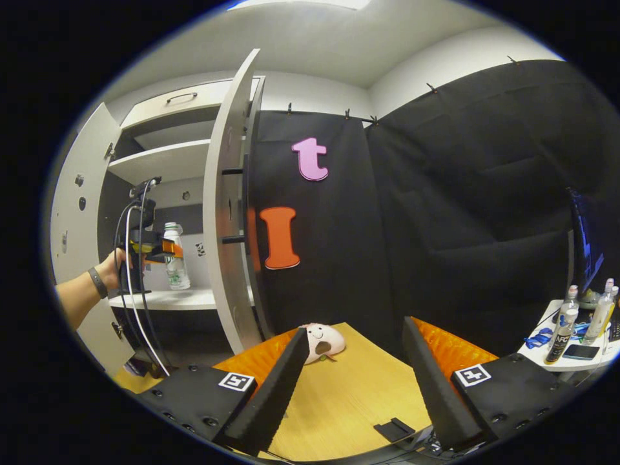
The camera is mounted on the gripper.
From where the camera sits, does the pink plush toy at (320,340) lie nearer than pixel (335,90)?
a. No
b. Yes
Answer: b
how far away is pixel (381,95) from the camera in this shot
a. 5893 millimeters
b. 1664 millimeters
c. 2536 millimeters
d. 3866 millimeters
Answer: b
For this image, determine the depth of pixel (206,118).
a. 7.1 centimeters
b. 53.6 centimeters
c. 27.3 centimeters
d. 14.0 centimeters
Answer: b
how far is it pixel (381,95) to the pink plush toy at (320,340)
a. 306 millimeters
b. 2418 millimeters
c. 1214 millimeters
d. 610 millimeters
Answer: b
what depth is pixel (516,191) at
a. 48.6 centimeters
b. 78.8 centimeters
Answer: a
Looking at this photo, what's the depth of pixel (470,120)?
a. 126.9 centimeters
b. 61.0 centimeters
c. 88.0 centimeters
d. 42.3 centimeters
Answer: b
